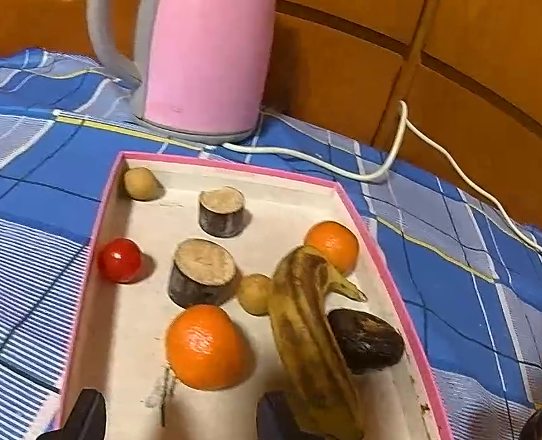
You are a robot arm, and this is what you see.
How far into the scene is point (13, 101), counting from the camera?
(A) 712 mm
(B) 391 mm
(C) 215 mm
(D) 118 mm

(B)

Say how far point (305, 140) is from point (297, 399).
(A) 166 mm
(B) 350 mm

(B)

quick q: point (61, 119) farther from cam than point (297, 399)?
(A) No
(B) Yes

(B)

